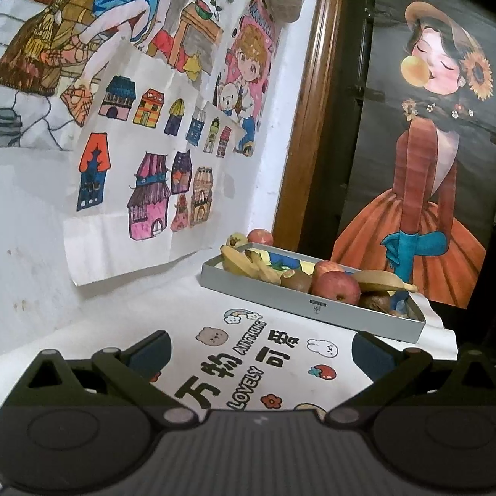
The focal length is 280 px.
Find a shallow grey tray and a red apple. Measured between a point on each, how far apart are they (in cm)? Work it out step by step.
Shallow grey tray: at (353, 317), depth ≈ 37.7 cm
Red apple: at (336, 285), depth ≈ 38.9 cm
Difference across the image ≈ 5.1 cm
Depth difference = 38.9 - 37.7 = 1.2 cm
Total distance = √(difference across the image² + depth difference²) = √(5.1² + 1.2²) = 5.2 cm
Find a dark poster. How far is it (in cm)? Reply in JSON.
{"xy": [419, 212], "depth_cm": 85.4}
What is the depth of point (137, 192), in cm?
31.0
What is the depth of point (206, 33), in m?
0.312
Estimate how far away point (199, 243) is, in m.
0.506
